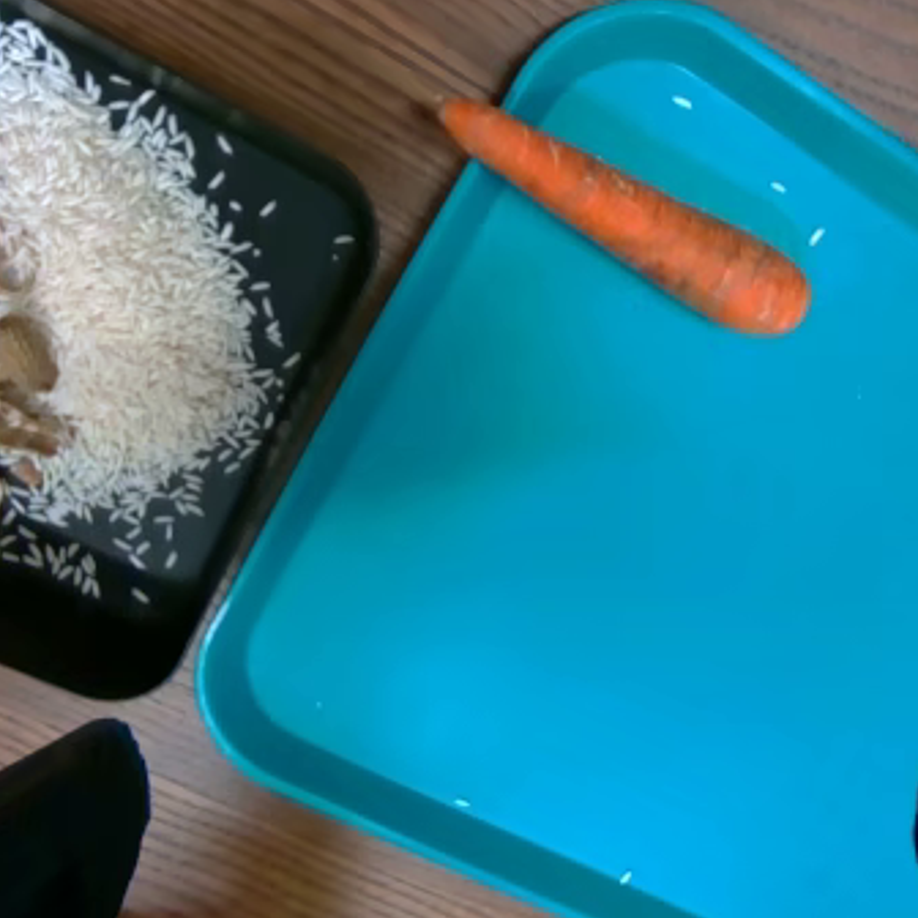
Q: How far does the orange carrot at (706, 260) sit to either side of the jaws? Report lengths in millimetres. Use signs: + is right.
A: +52
Q: Along the direction of approach, how far does the orange carrot at (706, 260) lie ahead of the tips? Report lengths in millimetres.
A: 198
